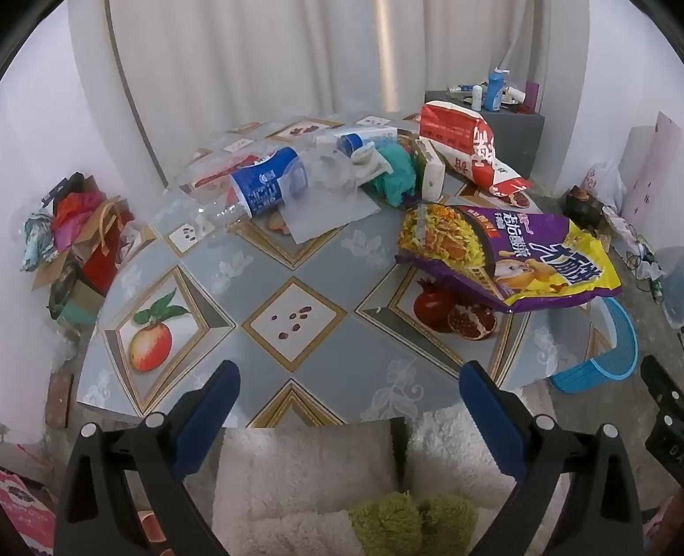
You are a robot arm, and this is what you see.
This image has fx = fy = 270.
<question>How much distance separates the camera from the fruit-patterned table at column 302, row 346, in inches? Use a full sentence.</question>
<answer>Along the camera's viewing axis, the fruit-patterned table at column 302, row 346 is 8.0 in out.</answer>
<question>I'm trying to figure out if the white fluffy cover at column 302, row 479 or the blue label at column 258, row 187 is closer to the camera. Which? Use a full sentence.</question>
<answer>In the depth comparison of the white fluffy cover at column 302, row 479 and the blue label at column 258, row 187, the closer one is the white fluffy cover.</answer>
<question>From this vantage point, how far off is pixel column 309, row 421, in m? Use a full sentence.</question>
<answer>The distance from the camera to pixel column 309, row 421 is 0.166 m.</answer>
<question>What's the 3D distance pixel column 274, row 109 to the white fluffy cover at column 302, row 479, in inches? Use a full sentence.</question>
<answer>The distance separating pixel column 274, row 109 and the white fluffy cover at column 302, row 479 is roughly 48.9 in.</answer>
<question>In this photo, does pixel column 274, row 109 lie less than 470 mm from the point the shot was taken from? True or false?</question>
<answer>False</answer>
